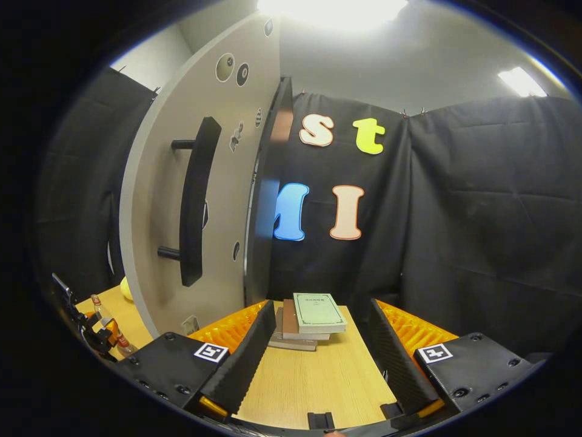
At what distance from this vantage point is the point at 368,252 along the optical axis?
868 mm

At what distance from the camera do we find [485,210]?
1.383ft

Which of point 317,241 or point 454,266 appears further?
point 317,241

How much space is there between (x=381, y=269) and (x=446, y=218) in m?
0.417

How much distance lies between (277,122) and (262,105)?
0.091 m

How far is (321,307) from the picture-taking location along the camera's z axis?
0.609m

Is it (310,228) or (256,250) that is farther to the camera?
(310,228)

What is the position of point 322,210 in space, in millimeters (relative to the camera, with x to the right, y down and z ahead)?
(141, -42, 870)

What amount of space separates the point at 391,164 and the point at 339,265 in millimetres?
645

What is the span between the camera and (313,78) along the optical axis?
2.844ft

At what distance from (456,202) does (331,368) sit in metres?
0.791

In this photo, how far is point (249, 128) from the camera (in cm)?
30.2

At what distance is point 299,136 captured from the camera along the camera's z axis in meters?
0.865

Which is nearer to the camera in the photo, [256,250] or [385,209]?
[256,250]

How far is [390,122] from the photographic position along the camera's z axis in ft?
2.872

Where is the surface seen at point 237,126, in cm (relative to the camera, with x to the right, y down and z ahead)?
(-8.3, -15.0, 24.8)

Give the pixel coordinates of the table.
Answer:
[322,376]

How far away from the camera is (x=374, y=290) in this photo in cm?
84.7
